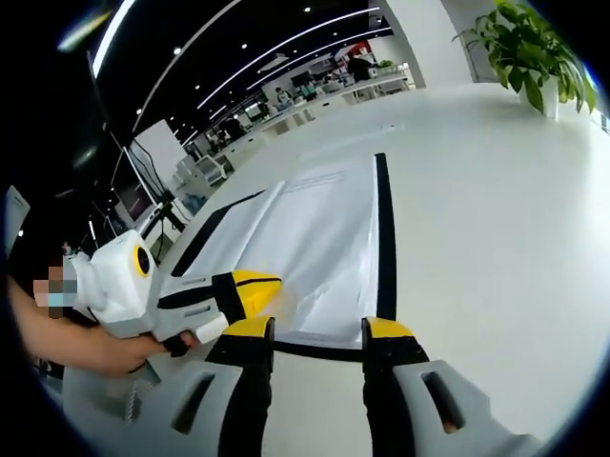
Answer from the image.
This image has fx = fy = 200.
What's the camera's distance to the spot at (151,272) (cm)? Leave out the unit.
13.0
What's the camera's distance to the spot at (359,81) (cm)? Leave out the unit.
330.4
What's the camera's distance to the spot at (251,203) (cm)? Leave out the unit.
42.4
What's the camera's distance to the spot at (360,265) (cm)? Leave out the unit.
16.4
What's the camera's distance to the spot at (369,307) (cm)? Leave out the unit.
13.9
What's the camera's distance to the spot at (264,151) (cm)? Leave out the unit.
88.4
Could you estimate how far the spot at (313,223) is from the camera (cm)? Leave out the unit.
24.8
